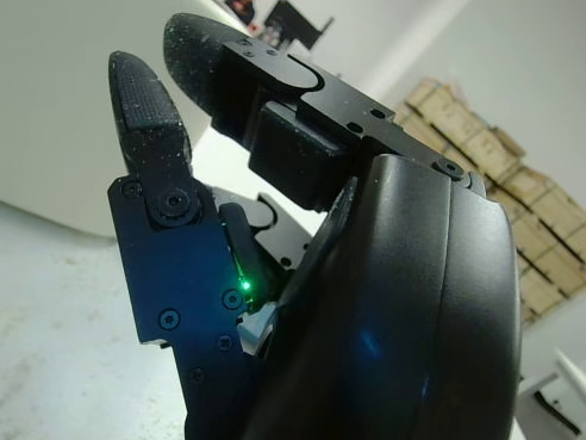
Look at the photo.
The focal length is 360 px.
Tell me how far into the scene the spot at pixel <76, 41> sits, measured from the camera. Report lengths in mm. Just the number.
182
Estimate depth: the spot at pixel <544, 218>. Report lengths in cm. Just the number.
289.4
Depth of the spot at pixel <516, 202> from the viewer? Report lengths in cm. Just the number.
301.0
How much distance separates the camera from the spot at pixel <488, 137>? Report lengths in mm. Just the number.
2973
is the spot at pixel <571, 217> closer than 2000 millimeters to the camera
no
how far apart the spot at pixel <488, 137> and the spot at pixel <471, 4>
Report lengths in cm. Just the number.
105.6
